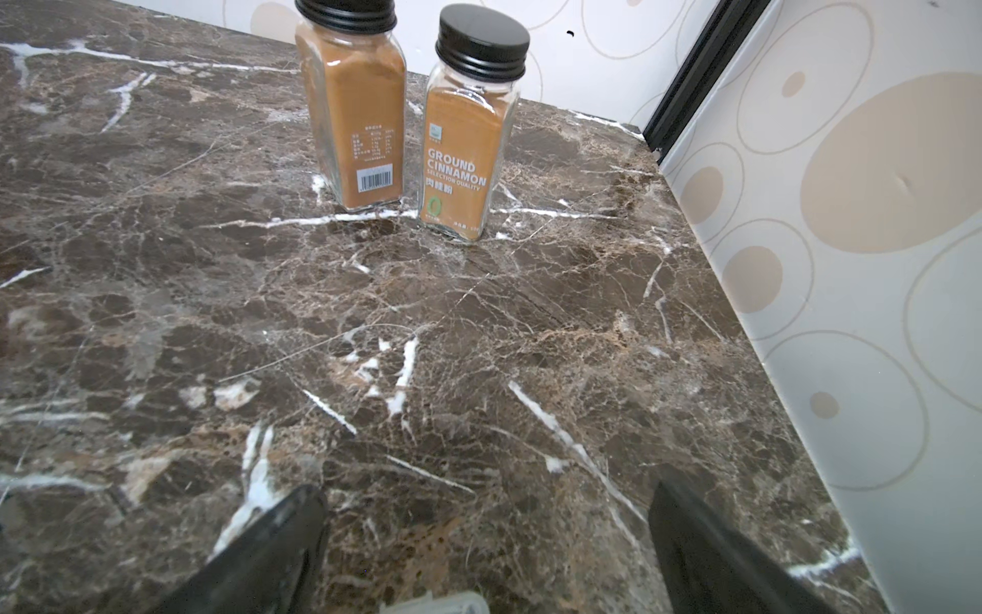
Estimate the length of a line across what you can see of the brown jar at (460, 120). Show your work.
True span ≈ 4.3 cm
Edges: (425, 114), (510, 130)
Span in the image = √((510 - 425)² + (130 - 114)²) = 86 px
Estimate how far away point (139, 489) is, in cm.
12.3
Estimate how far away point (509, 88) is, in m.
0.161
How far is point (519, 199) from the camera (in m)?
0.266
